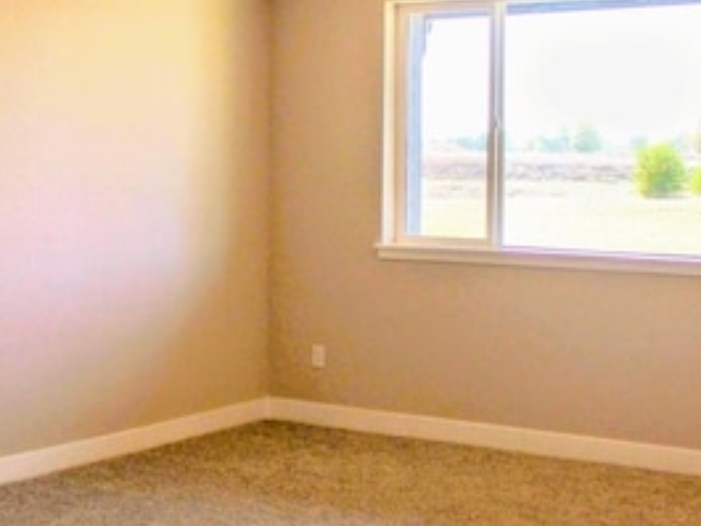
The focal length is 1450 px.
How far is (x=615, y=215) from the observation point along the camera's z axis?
6740mm

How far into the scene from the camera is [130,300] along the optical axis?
6.59 meters

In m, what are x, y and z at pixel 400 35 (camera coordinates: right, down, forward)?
(0.24, -1.12, 7.19)

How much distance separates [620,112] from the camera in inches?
265

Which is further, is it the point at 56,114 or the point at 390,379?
the point at 390,379

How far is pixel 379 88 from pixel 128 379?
190cm

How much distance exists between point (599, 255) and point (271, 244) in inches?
68.7

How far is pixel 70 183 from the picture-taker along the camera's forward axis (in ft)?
20.4

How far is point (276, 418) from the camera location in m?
7.47

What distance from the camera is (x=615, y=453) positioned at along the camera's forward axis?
6625 mm

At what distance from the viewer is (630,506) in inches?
229

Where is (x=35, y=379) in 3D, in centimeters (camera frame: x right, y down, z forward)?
(-134, 50, 607)

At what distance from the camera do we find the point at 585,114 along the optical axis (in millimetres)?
6803

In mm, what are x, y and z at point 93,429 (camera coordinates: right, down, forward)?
(-1142, 744, 6388)

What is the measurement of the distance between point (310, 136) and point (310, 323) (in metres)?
0.95

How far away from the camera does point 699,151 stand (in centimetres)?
653

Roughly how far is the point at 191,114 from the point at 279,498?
6.79 ft

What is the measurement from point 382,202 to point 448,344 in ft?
2.53

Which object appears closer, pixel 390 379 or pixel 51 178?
pixel 51 178

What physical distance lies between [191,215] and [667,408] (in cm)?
235
